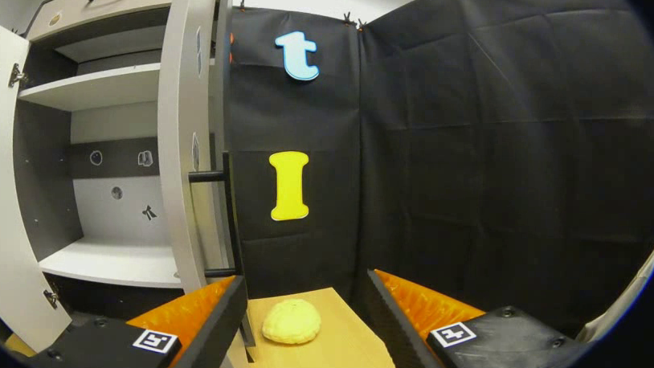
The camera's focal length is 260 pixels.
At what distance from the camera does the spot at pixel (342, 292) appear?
around 133.8 centimetres
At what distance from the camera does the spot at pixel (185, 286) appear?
around 16.7 centimetres
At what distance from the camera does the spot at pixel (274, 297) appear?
around 86.7 centimetres
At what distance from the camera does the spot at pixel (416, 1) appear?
around 85.0 centimetres
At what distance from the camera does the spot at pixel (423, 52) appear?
around 89.9 centimetres
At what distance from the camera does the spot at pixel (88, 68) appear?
around 45.5 centimetres
